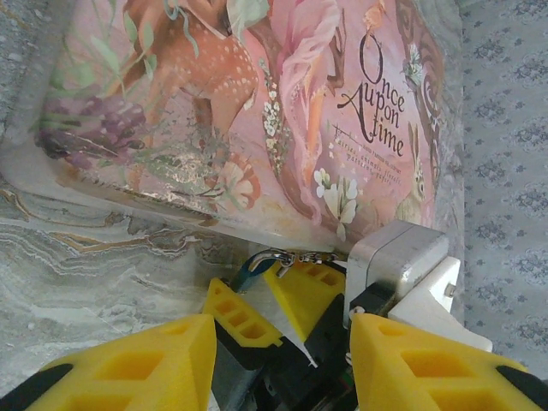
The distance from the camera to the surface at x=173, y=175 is 0.098 meters.
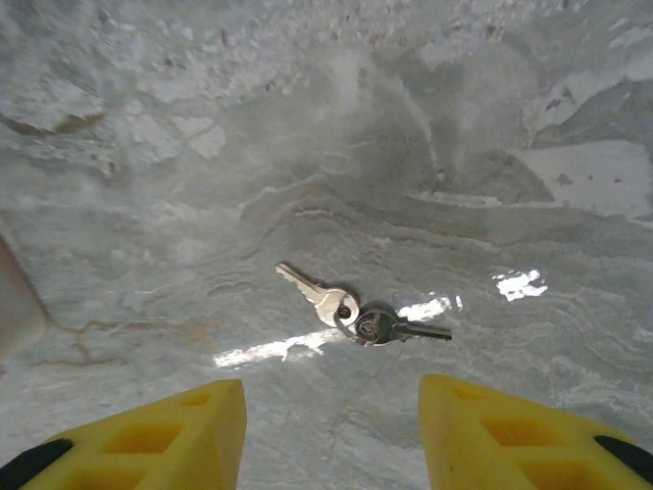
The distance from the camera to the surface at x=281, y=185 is 0.119 meters.
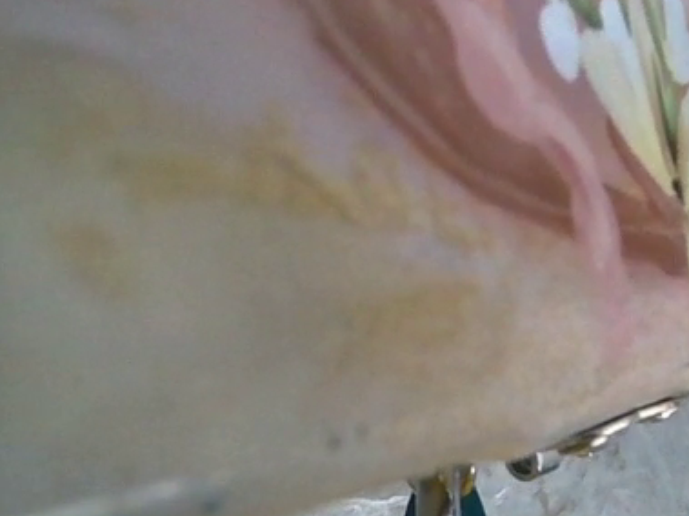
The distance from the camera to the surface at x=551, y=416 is 0.065 meters.
